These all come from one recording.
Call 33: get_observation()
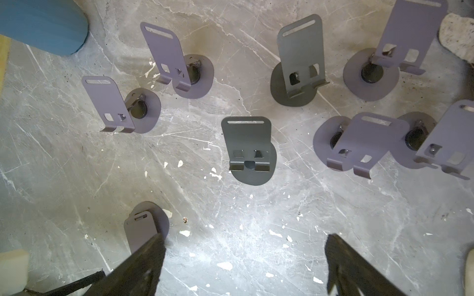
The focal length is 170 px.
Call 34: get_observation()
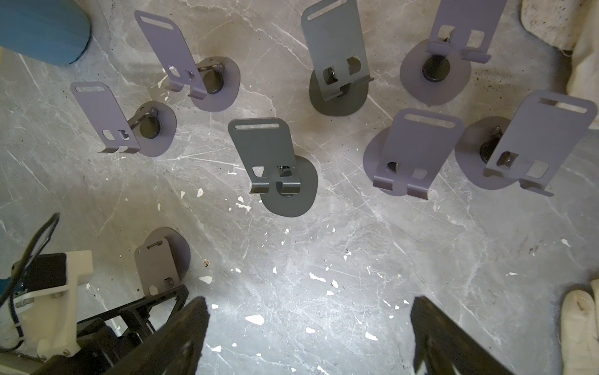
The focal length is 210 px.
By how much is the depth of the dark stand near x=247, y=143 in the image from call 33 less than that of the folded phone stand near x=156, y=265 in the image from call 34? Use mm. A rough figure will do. 80 millimetres
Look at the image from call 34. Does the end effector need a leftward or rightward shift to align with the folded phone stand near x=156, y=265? Left
